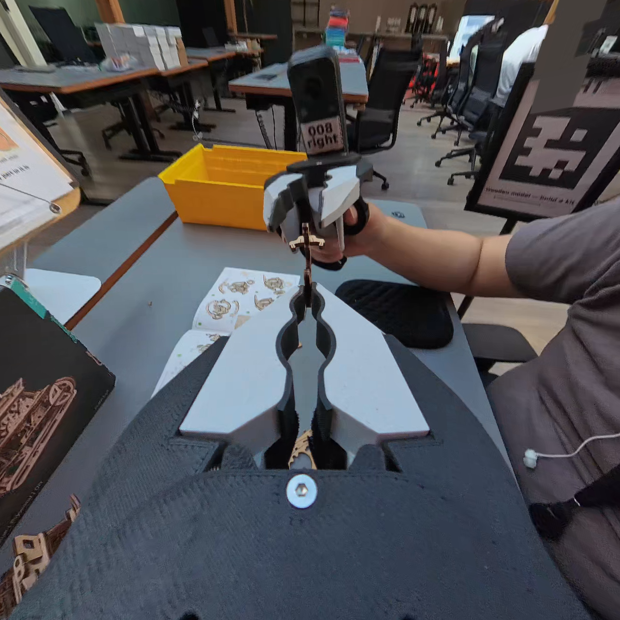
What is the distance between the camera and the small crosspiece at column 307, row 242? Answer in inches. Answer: The camera is 5.6 in from the small crosspiece at column 307, row 242.
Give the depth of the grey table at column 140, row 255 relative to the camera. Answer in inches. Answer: Looks like 19.6 in.
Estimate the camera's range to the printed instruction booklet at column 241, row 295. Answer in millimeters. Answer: Estimated at 426 mm.
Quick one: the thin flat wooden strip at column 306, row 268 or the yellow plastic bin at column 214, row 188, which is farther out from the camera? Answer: The yellow plastic bin is deeper.
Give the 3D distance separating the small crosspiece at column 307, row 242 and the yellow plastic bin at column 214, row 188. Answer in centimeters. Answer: About 44.8 cm.
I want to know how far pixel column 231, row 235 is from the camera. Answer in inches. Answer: Roughly 21.9 in from the viewpoint.
